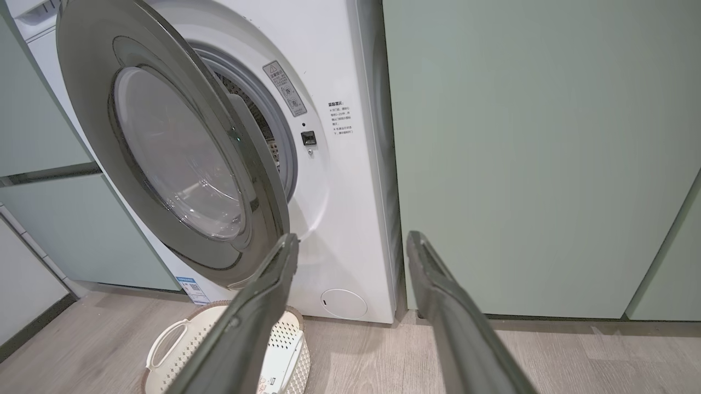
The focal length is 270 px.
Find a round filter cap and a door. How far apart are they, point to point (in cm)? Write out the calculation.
Round filter cap: at (344, 304), depth ≈ 61.4 cm
Door: at (93, 110), depth ≈ 43.6 cm
Difference across the image ≈ 58.2 cm
Depth difference = 61.4 - 43.6 = 17.8 cm
Straight-line distance = √(difference across the image² + depth difference²) = √(58.2² + 17.8²) = 60.9 cm
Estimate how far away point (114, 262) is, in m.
0.772
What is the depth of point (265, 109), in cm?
41.5
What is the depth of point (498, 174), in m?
0.385
